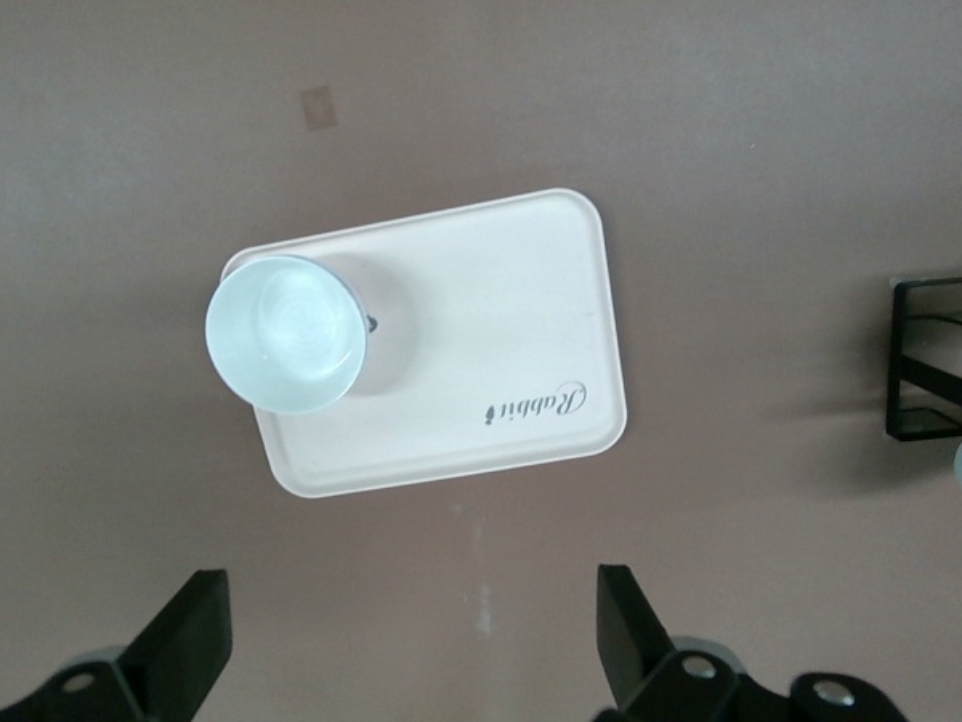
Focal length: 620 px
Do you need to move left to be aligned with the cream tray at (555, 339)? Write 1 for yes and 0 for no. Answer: 0
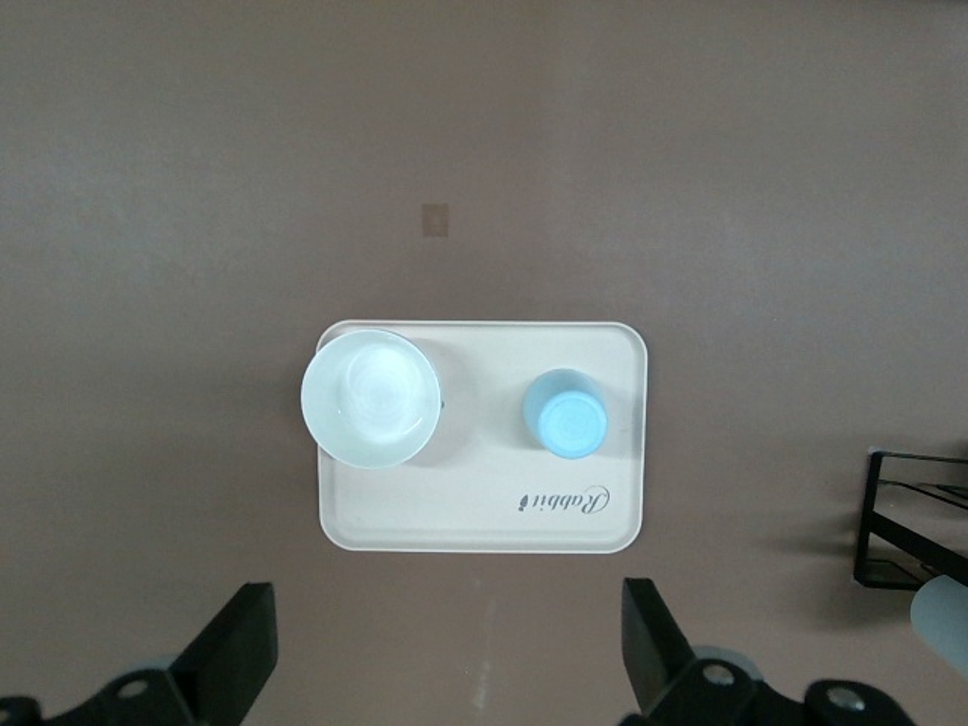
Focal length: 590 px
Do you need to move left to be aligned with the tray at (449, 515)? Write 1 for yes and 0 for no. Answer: 1
